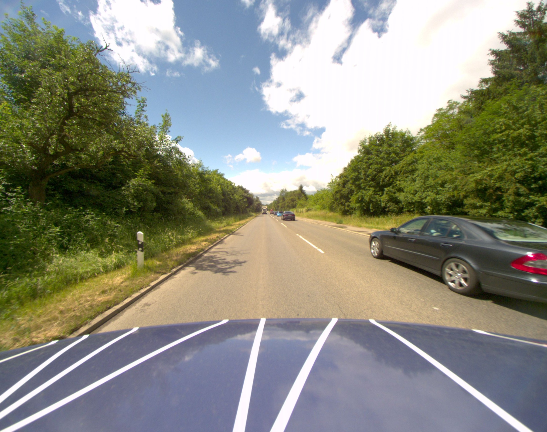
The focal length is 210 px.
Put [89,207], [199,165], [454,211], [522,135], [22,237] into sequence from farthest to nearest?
[199,165] → [454,211] → [522,135] → [89,207] → [22,237]

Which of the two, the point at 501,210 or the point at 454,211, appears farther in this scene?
the point at 454,211

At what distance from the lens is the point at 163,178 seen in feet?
42.5

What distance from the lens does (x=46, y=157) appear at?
6565 millimetres

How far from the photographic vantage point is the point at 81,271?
5.28m

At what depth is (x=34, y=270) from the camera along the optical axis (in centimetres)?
519

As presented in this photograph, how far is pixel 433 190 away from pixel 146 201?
65.1 ft

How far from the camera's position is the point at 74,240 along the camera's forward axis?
7.03m

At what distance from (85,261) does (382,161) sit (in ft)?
79.3

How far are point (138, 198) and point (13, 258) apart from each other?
6.23m

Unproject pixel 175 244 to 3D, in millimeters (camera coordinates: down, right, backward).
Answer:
(1291, -4453, -9407)

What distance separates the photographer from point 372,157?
83.2 ft

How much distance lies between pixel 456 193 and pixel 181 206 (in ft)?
63.7

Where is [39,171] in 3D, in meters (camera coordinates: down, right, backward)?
(-1.55, -8.14, -6.95)

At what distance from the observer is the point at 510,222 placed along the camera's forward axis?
11.1 meters

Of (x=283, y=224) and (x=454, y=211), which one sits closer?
(x=454, y=211)

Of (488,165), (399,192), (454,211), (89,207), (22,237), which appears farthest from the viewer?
(399,192)

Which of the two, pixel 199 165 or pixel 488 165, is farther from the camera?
pixel 199 165

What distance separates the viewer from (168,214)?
576 inches

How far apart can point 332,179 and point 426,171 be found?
24127 millimetres

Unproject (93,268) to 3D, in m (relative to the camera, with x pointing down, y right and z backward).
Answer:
(1.43, -4.94, -5.60)

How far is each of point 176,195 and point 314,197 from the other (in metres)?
60.4

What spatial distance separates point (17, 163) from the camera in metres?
6.93
